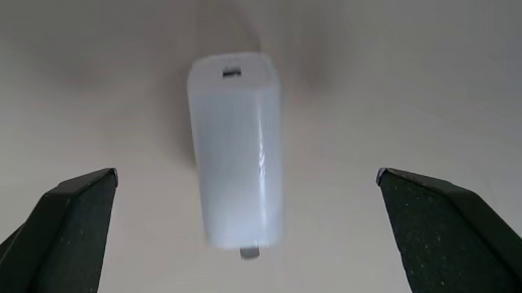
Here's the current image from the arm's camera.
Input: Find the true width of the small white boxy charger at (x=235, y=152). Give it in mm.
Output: 23mm
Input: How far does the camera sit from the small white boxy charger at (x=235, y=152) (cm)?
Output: 10.1cm
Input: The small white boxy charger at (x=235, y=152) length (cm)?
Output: 5.5cm
